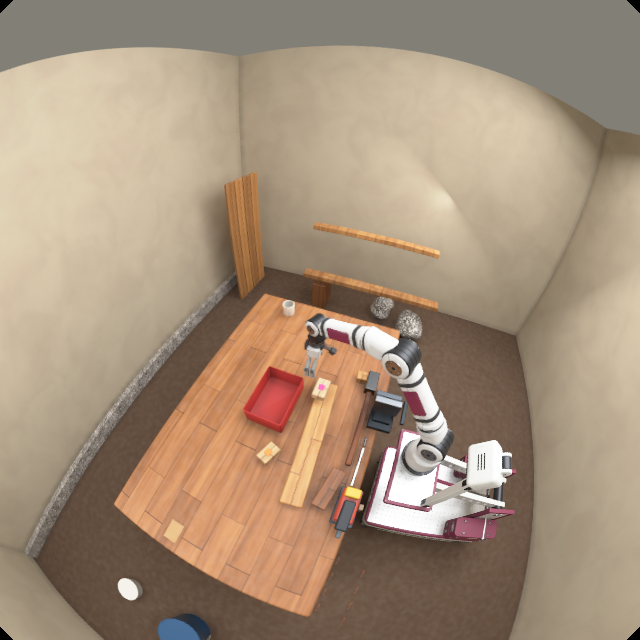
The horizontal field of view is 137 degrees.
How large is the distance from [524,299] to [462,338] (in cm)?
87.8

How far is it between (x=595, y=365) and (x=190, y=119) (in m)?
3.731

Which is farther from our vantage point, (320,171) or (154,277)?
(320,171)

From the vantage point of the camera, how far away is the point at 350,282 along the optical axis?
252.7 cm

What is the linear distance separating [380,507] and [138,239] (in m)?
2.463

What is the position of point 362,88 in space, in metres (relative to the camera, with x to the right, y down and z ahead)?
(0.365, -1.986, 1.667)

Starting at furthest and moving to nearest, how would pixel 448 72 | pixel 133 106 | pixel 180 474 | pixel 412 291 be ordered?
pixel 412 291, pixel 448 72, pixel 133 106, pixel 180 474

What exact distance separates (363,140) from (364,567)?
10.691ft

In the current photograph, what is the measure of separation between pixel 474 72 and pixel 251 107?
2110mm

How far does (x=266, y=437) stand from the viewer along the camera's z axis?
41.73 inches

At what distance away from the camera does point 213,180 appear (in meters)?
2.227

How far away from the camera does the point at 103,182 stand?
1177 millimetres

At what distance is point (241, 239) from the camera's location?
98.50 inches

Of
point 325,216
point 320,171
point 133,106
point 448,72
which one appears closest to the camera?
point 133,106

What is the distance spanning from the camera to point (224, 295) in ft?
9.608

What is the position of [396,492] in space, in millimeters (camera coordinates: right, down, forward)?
(305, 688, 883)

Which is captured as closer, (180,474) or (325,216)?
(180,474)

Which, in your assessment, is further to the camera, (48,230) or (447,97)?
(447,97)

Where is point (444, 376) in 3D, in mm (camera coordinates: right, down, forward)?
(1147, 521, 2244)

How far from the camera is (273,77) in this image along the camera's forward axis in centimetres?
177.3

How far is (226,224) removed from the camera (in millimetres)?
2683

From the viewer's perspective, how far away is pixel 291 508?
2.765ft

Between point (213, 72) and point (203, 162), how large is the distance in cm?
91.7
